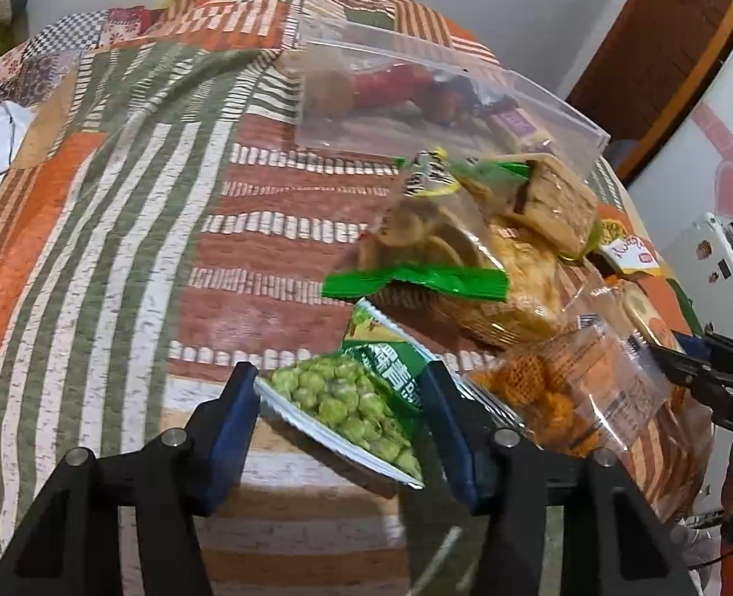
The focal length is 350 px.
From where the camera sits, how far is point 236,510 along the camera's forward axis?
9.5 cm

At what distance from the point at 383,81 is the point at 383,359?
0.16 m

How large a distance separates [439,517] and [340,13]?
26.37 inches

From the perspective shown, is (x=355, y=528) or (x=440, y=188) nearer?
(x=355, y=528)

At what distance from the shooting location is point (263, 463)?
10.6cm

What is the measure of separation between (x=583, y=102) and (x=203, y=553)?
2.53 meters

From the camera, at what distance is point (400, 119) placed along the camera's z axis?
0.20 m

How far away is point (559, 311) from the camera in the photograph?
0.14 metres

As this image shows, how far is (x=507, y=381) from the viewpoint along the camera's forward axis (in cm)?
12.5

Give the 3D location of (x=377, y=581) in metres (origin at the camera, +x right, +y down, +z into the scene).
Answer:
(0.006, 0.096, 0.090)

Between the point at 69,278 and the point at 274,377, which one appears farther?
the point at 69,278

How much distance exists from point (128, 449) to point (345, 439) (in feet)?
0.26

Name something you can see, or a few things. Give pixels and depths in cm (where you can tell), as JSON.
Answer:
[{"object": "green pea packet", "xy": [341, 402], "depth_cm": 10.4}, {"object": "orange cracker packet", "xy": [558, 396], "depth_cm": 11.2}, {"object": "patchwork quilt", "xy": [112, 197], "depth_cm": 16.2}, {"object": "clear plastic box", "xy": [341, 134]}]

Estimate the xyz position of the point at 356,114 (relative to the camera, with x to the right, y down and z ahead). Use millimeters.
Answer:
(-5, -112, 194)

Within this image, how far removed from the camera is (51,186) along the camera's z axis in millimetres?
159

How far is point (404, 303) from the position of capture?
0.535ft

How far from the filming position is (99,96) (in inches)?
7.80

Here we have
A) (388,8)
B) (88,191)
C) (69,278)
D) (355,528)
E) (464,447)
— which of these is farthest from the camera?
(388,8)
